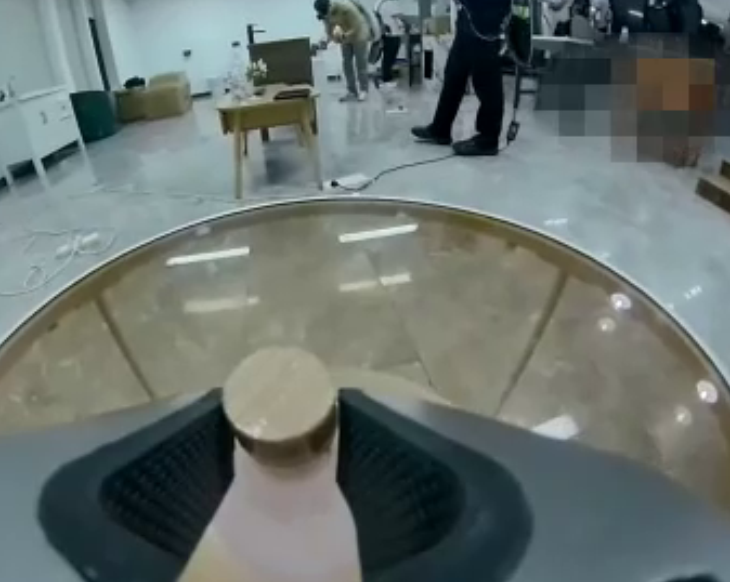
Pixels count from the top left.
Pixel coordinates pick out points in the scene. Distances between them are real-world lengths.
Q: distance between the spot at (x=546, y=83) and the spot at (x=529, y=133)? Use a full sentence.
distance from the spot at (x=546, y=83) to the spot at (x=529, y=133) is roughly 1.21 metres
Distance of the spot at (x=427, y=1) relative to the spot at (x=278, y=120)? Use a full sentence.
As the crow flies, the spot at (x=278, y=120) to the spot at (x=427, y=1) is 5.19 metres.
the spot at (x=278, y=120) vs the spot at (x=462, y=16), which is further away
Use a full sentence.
Ranking the spot at (x=278, y=120) and the spot at (x=462, y=16) by depth, the farther comes out as the spot at (x=462, y=16).
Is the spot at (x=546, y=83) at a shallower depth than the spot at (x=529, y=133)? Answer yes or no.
No
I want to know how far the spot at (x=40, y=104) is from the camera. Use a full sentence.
By my estimate, the spot at (x=40, y=104) is 1.74 metres from the camera.
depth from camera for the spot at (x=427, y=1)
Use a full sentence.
The camera is separated from the spot at (x=427, y=1) by 4.18 metres.
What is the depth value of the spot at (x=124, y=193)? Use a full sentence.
The depth at the spot at (x=124, y=193) is 1.51 metres.
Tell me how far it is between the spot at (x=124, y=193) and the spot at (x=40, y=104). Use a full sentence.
In the real scene, the spot at (x=124, y=193) and the spot at (x=40, y=104) are separated by 1.91 metres, point to point.
